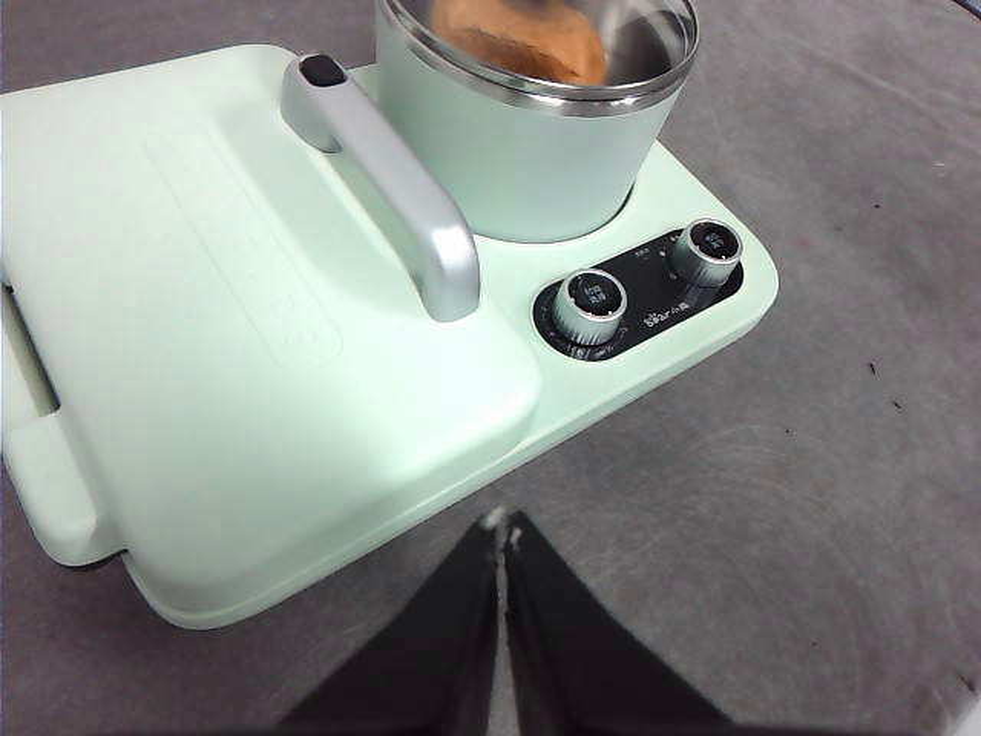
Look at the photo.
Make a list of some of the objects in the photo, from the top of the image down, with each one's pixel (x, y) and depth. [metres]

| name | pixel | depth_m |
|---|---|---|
| brown bread | [554, 40] | 0.338 |
| light green pot | [523, 160] | 0.323 |
| light green breakfast maker | [272, 313] | 0.275 |

